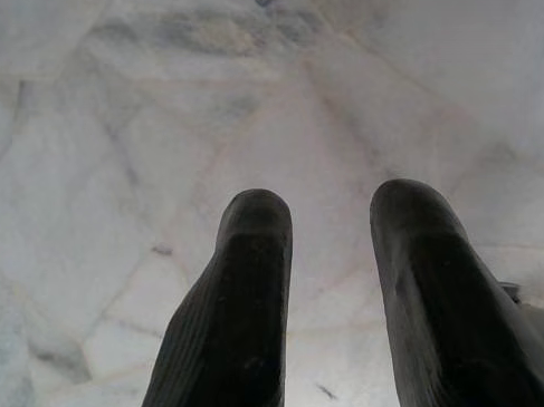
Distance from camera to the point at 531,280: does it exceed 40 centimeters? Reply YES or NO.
YES
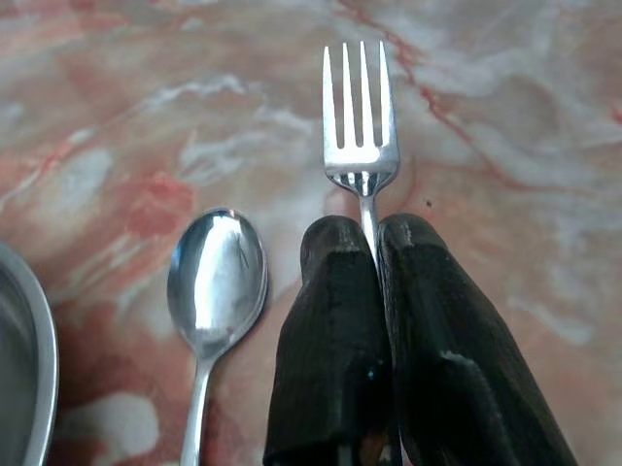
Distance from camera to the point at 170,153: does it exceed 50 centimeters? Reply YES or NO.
NO
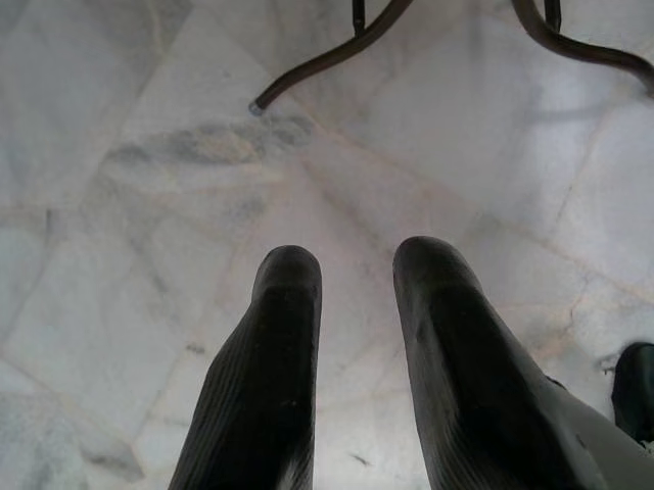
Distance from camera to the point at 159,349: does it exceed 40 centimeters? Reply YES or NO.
YES
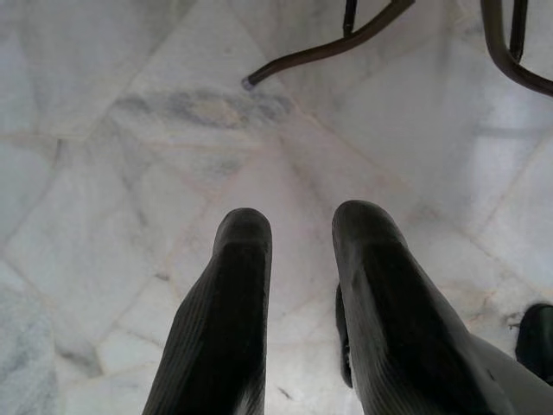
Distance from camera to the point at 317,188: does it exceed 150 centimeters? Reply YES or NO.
NO
